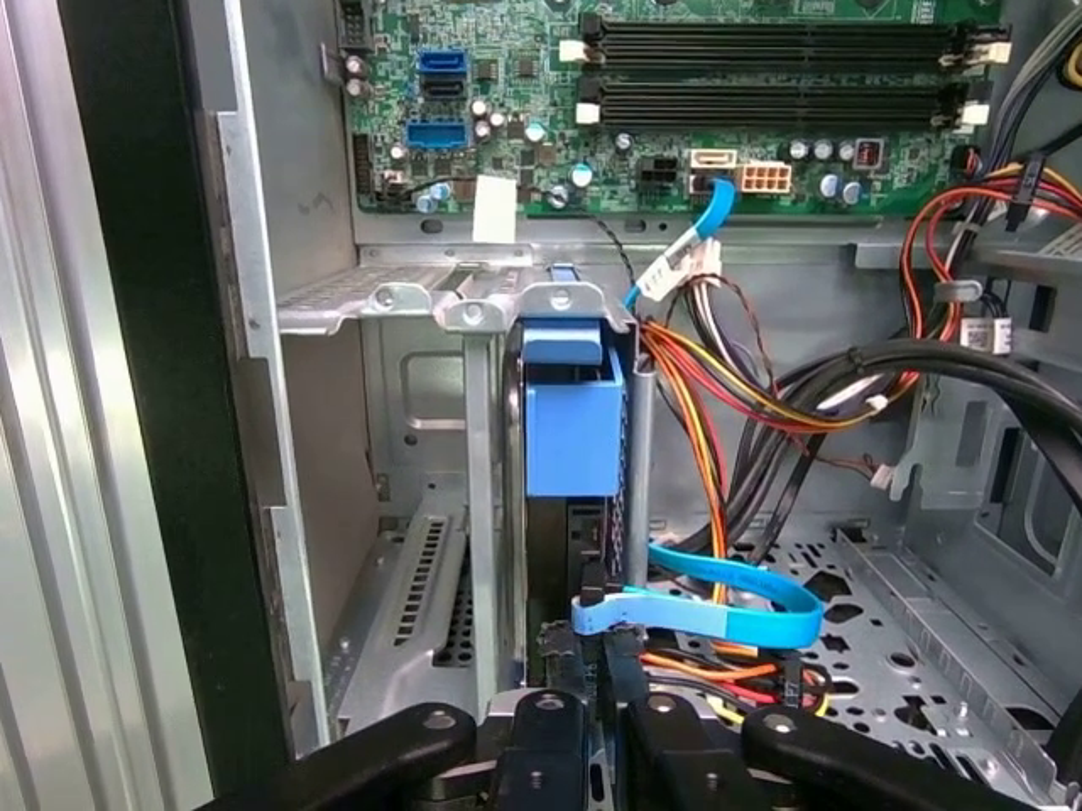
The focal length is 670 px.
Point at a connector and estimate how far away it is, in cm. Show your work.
Pixel: (765, 176)
Edges: (739, 178), (792, 178)
Span in the image = 792 - 739 = 53 px
Real span: about 2.0 cm
Distance from the camera = focal length * real span / span in the image = 670 * 2.0 / 53 = 25.3 cm
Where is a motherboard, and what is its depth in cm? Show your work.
Pixel: (614, 105)
Edges: (347, 108), (986, 108)
Span in the image = 986 - 347 = 639 px
Real span: about 23.7 cm
Distance from the camera = focal length * real span / span in the image = 670 * 23.7 / 639 = 24.8 cm
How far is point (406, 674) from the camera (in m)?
0.204
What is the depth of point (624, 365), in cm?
15.6
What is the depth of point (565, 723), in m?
0.104
